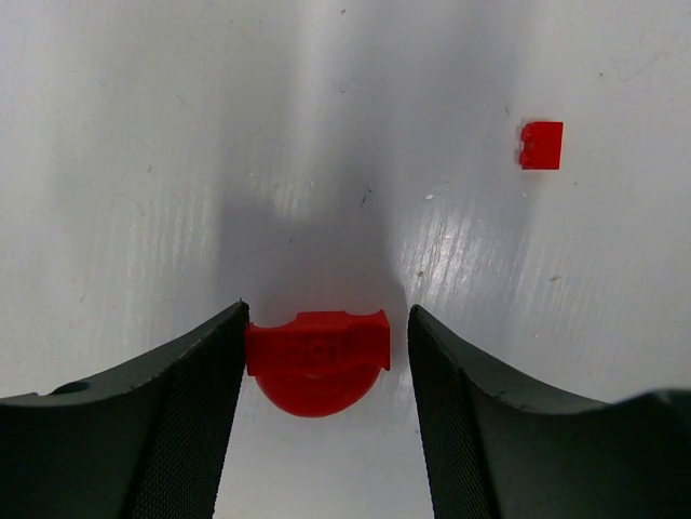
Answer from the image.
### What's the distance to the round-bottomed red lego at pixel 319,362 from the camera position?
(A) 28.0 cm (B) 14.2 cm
B

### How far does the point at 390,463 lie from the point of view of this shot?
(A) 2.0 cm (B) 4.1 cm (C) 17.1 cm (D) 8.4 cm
C

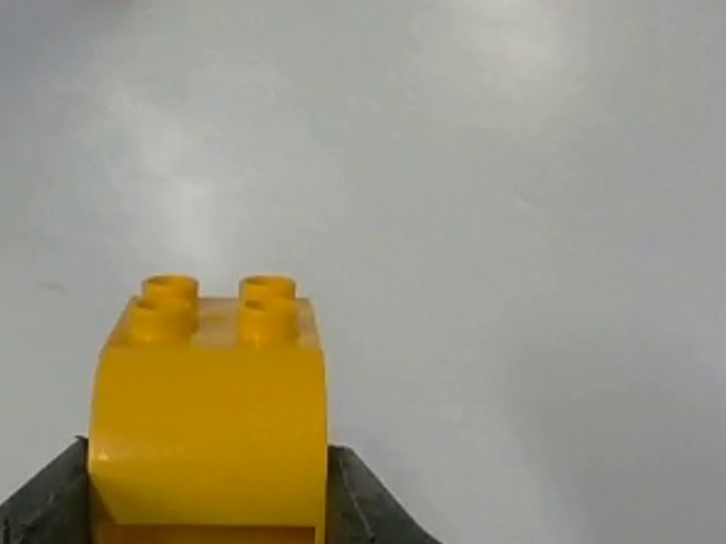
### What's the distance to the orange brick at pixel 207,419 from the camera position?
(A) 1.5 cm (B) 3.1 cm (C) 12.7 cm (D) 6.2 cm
C

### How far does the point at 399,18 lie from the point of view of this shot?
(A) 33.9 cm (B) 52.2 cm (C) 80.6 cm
A

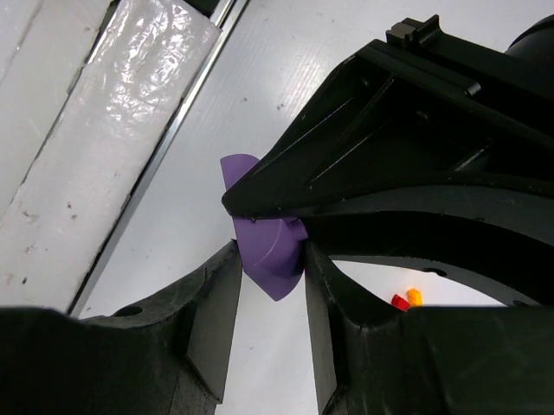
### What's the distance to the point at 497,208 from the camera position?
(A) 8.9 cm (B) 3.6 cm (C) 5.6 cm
A

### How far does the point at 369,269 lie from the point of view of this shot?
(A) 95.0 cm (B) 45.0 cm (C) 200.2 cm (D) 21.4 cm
B

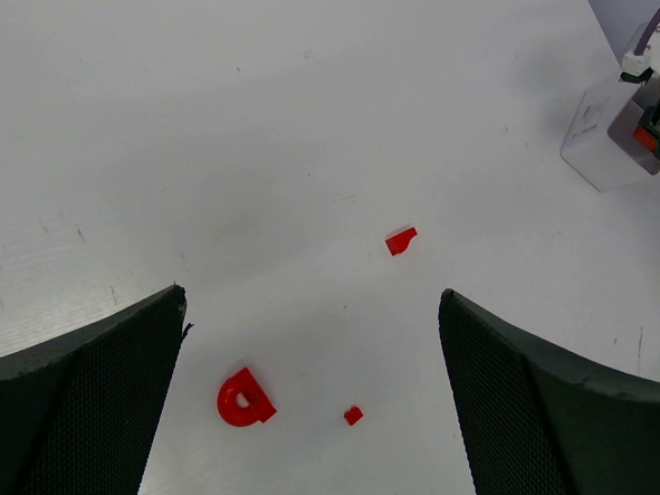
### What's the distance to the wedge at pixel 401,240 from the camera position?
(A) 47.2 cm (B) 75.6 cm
A

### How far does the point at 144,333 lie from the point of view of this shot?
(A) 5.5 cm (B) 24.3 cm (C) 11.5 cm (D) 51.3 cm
C

